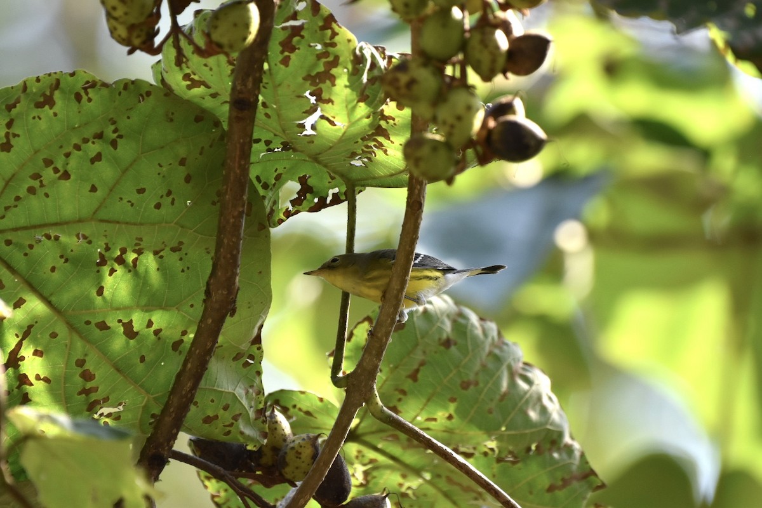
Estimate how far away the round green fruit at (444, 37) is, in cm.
500.5
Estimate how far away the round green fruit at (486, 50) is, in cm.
501.3
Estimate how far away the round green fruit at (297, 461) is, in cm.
530.7
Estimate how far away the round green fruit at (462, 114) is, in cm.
500.0
